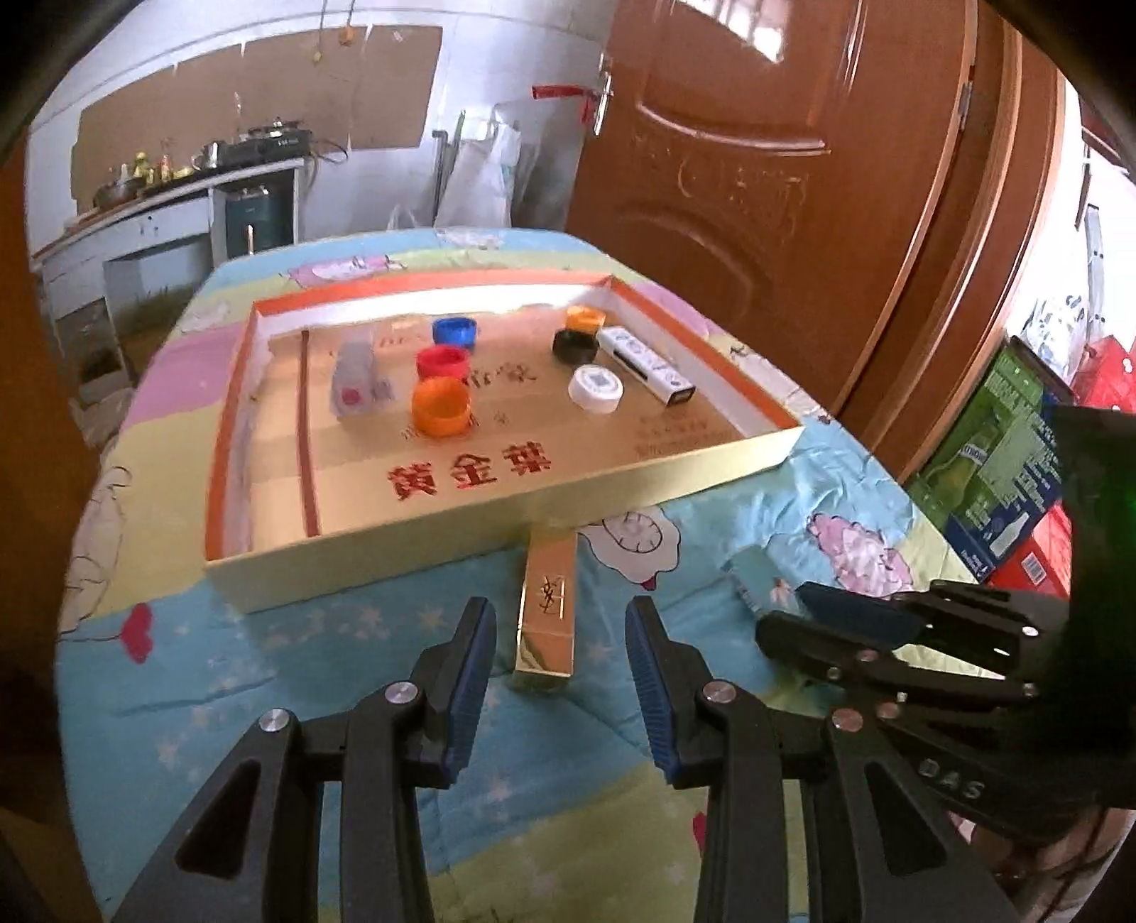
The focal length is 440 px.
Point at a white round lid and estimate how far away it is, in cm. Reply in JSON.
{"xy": [593, 389], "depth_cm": 23.6}
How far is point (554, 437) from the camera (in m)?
0.22
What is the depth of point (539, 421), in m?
0.23
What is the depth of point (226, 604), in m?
0.12
